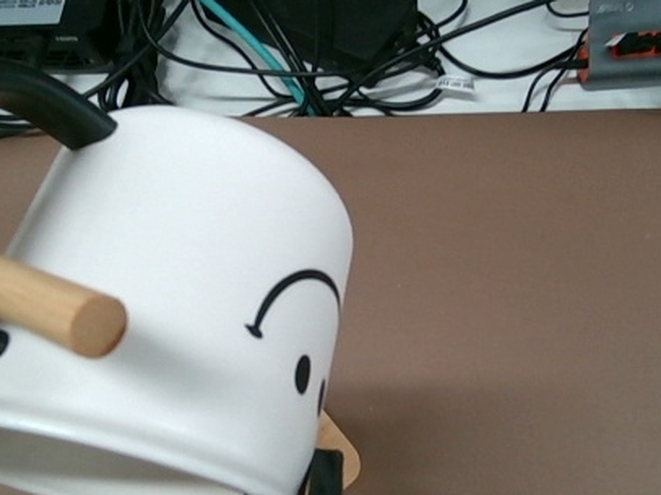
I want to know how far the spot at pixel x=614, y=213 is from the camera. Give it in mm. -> Around 458 mm.
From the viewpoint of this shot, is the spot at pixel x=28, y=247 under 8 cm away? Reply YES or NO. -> NO.
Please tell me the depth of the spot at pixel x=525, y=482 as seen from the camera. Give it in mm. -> Around 383 mm.
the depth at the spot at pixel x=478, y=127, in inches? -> Around 19.7 in.
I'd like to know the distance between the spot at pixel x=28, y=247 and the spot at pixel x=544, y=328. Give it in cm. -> Around 36.3 cm.
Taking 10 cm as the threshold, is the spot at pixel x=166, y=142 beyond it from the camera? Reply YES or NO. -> YES.
